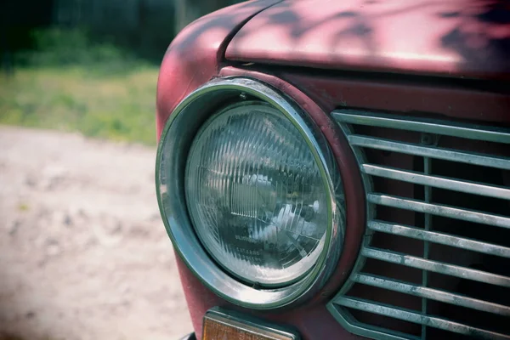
- I need the width of the chrome headlight bezel. Report lengths in cm.
- roughly 22.0cm
- How far away does the chrome headlight bezel sit from the point where this was shot in cm?
- roughly 93.8cm
